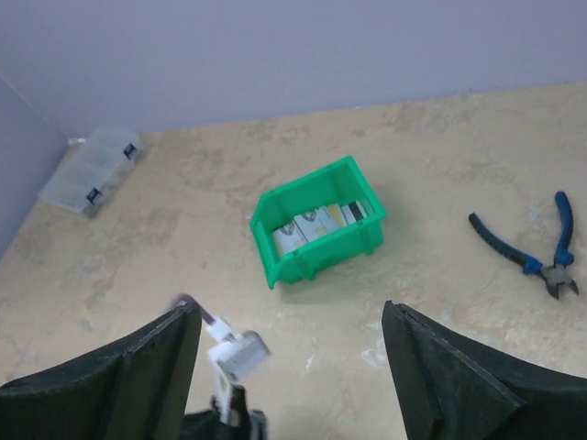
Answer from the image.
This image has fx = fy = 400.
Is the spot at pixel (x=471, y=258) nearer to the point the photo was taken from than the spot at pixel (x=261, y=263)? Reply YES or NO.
YES
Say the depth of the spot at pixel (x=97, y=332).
roughly 24.6 inches
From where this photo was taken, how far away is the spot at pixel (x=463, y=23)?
roughly 22.7 inches
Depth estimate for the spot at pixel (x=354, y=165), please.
roughly 21.6 inches
